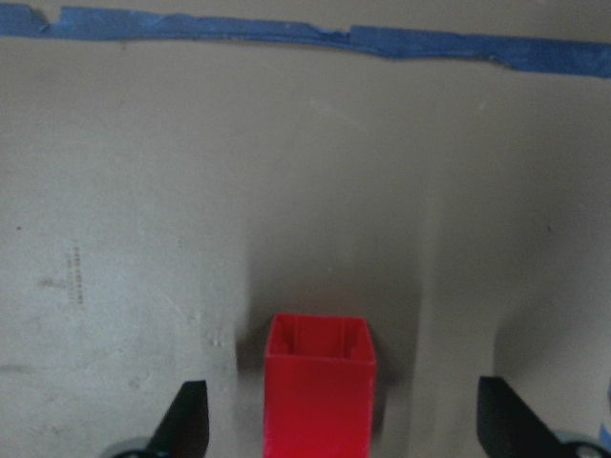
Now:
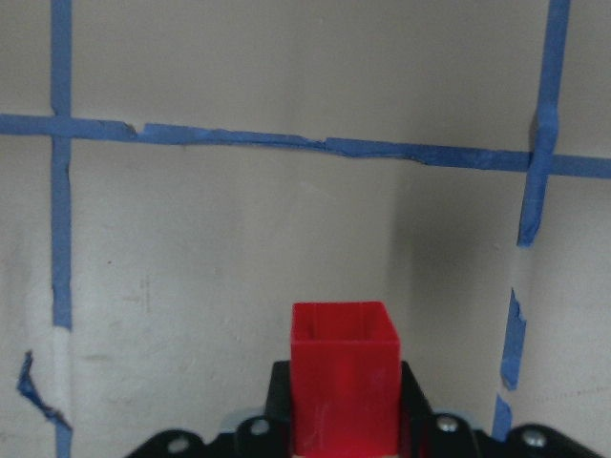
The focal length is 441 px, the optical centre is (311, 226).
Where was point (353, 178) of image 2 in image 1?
[394, 93]
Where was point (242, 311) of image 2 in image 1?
[220, 302]
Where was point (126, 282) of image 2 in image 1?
[45, 259]
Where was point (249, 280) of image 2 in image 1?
[231, 255]
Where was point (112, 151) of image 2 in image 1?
[12, 52]
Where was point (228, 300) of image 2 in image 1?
[199, 285]
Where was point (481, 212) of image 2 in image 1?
[596, 148]
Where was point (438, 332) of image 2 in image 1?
[519, 335]
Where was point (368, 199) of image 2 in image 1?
[416, 128]
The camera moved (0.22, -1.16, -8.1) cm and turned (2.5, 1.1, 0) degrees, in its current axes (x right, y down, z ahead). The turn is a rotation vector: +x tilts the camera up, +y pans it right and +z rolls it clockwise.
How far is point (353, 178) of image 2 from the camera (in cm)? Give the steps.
In image 1: (394, 93)
Lens distortion: small
Corrected for the turn = (394, 93) rotated by (-2.5, -1.1, 0) degrees = (384, 114)
Shift in y = 114 - 178 = -64 px
Pixels from centre = 114 - 226 = -112 px
Depth = (focal length × move down - pixels from centre × move ahead) / shift = (441 × (-1.16) - (-112) × (-8.1)) / (-64) = (-511.56 - 907.2) / (-64) = -1418.76 / (-64) = 22.2 cm
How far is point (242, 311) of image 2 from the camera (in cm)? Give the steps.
In image 1: (220, 302)
Lens distortion: small
Corrected for the turn = (220, 302) rotated by (-2.5, -1.1, 0) degrees = (210, 322)
Shift in x = 210 - 242 = -32 px
Pixels from centre = 210 - 311 = -101 px
Depth = (focal length × move right - pixels from centre × move ahead) / shift = (441 × 0.22 - (-101) × (-8.1)) / (-32) = (97.02 - 818.1) / (-32) = -721.08 / (-32) = 22.5 cm
